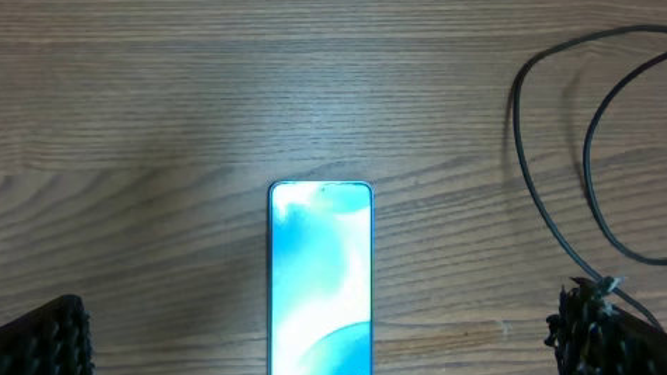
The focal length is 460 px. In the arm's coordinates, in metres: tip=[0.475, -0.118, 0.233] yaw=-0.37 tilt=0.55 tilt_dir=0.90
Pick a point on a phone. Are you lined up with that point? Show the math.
Phone: at (320, 209)
Spot straight below the gripper: (251, 226)
Error right in the picture ≈ 0.049 m
Error up in the picture ≈ 0.012 m
Picture right, in the arm's axes = (cos(yaw), sin(yaw)) = (cos(-0.37), sin(-0.37)) = (0.932, -0.362)
Picture up, in the arm's axes = (-sin(yaw), cos(yaw)) = (0.362, 0.932)
Move = error right × picture right + error up × picture up = 0.049 × (0.932, -0.362) + 0.012 × (0.362, 0.932) = (0.050, -0.007) m
Goal = tip + move = (0.475, -0.118) + (0.050, -0.007) = (0.525, -0.125) m
Length of the move = √(0.050² + (-0.007)²) = 0.050 m
Lined up (within 0.02 m)? 0.050 ≥ 0.02, so no
